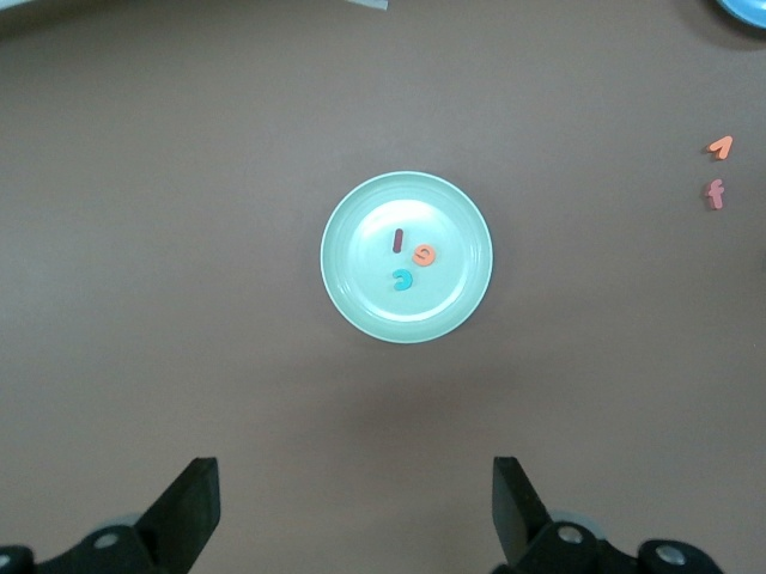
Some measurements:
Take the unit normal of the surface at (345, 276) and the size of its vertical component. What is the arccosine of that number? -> 26°
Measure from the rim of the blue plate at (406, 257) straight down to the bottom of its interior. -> 0.02 metres
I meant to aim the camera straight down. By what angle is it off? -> 6°
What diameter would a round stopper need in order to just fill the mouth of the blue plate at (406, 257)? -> 0.19 metres
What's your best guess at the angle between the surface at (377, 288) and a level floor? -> 1°
